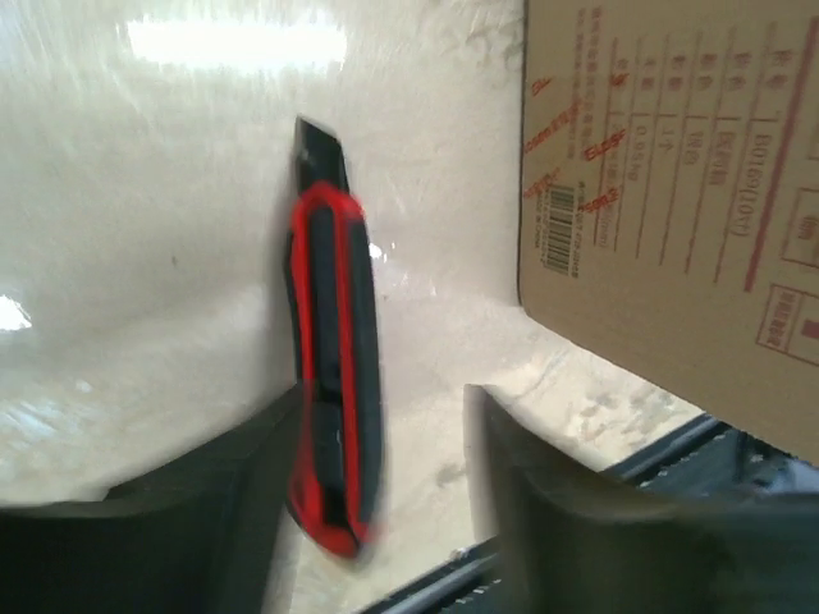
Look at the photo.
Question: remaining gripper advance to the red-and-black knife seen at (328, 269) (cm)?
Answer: 4.9 cm

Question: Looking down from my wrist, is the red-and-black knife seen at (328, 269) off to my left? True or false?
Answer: true

